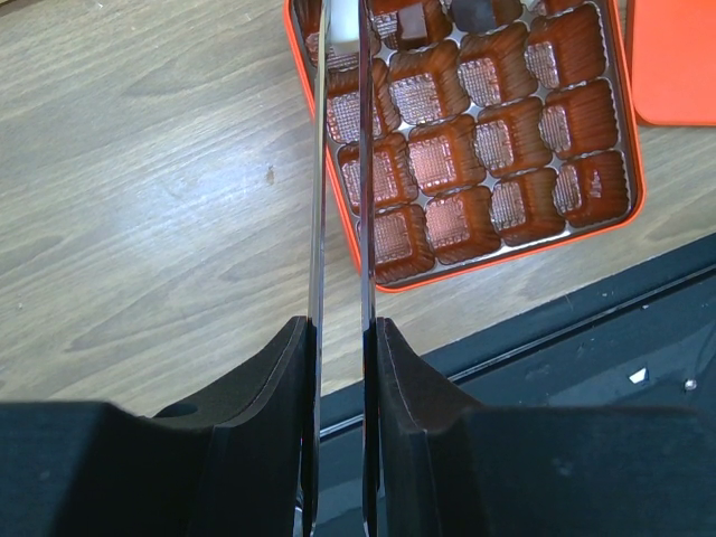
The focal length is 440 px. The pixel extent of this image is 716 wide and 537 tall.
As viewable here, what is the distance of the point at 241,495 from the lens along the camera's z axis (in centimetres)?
6.5

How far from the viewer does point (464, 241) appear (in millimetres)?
306

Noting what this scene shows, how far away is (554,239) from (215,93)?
0.239 meters

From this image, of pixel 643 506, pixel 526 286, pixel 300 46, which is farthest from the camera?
pixel 526 286

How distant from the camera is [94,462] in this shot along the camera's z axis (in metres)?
0.035

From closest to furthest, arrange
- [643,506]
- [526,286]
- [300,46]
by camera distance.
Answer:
[643,506], [300,46], [526,286]

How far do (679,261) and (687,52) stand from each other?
0.501 feet

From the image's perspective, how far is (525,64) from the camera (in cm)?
27.0

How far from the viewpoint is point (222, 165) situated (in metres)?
0.298

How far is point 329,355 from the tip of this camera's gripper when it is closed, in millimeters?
182

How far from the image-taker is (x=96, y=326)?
0.308 m

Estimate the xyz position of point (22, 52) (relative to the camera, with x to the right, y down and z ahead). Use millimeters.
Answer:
(-215, -141, 277)

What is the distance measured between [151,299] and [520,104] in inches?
11.11

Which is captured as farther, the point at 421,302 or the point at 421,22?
the point at 421,302

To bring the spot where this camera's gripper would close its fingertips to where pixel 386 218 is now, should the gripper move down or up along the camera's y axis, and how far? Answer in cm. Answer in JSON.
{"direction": "up", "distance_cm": 5.7}

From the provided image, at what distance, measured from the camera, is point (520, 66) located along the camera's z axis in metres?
0.274

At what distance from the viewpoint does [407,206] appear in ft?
0.977

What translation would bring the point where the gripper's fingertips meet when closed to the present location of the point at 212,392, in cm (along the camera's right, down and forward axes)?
(-2.3, 0.4, -6.4)

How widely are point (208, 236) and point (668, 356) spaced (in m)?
0.368

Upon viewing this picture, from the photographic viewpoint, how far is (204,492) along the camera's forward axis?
0.056m

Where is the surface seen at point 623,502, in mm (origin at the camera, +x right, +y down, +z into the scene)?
(18, 16, 30)

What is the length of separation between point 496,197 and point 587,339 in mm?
140

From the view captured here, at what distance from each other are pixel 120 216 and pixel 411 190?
0.653 ft

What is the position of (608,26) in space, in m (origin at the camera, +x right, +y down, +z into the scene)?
(0.143, -0.144, 0.251)

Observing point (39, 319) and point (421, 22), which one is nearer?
point (421, 22)

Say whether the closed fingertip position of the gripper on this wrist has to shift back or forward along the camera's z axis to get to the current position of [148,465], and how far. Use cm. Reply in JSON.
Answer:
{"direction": "back", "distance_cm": 10.5}

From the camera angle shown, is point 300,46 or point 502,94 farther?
point 502,94
